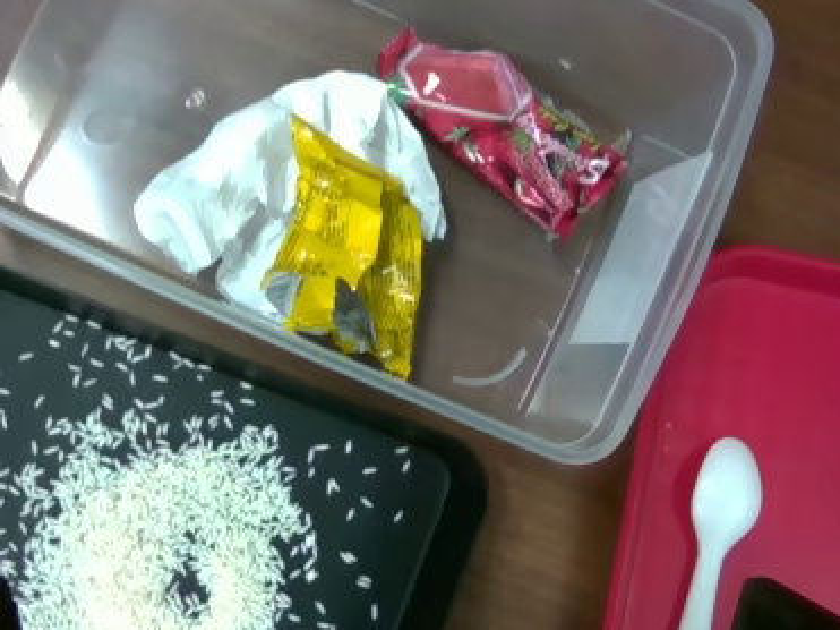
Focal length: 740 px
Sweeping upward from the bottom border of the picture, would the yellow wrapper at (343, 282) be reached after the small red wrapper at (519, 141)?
no
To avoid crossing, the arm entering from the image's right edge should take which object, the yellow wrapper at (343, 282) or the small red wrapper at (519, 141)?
the small red wrapper
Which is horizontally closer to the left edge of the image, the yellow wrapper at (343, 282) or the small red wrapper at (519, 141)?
the yellow wrapper
